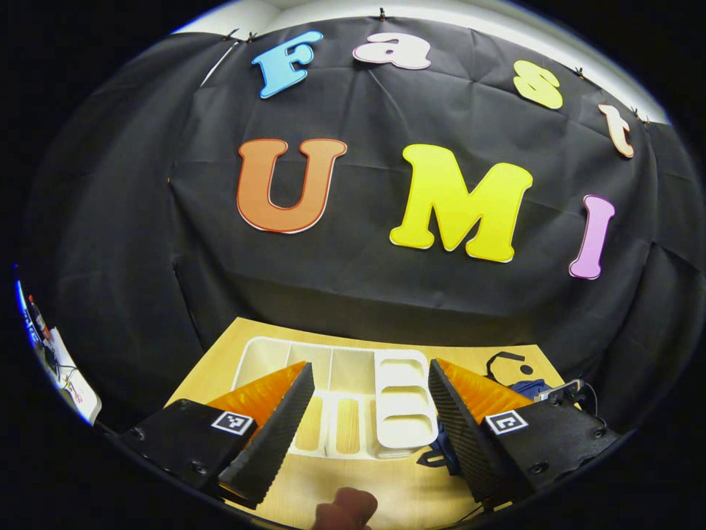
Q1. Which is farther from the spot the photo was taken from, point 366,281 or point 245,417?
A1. point 366,281

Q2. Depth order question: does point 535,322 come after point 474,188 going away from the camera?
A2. yes

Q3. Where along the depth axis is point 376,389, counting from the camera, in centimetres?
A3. about 31.2 cm

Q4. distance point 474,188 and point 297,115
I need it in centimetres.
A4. about 45.5 cm

